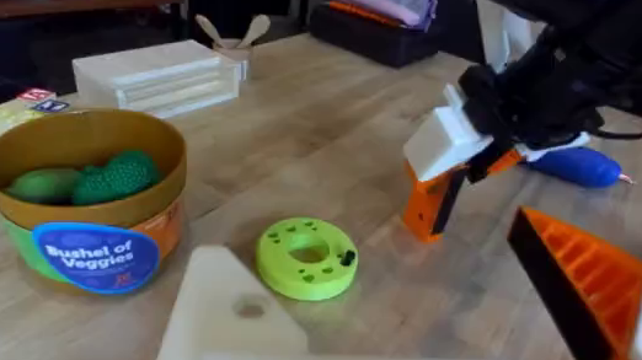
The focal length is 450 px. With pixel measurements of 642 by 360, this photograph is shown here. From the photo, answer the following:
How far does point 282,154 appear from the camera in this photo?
556mm

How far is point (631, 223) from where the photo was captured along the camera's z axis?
1.754 ft

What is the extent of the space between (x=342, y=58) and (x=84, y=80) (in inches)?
18.94

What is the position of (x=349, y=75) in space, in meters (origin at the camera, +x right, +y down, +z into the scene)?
(0.051, -0.187, 0.815)

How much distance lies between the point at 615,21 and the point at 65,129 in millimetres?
401

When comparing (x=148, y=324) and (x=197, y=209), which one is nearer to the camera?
(x=148, y=324)

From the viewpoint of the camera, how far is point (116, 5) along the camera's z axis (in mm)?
1441

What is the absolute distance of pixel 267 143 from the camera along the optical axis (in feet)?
1.885

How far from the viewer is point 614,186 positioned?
0.602 metres

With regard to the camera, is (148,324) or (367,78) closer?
(148,324)

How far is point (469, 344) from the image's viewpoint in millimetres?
352

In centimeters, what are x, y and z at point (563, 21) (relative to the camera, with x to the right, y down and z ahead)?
(13.6, -8.9, 26.1)

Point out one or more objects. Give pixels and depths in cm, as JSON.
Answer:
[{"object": "bare white holder", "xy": [224, 324], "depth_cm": 10.7}, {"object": "bucket", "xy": [83, 208], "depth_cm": 27.2}]

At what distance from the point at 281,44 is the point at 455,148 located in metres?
0.640

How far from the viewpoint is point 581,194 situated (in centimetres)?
57.1

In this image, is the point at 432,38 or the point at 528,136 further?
the point at 432,38

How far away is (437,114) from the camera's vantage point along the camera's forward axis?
349 mm

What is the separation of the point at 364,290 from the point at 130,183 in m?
0.208
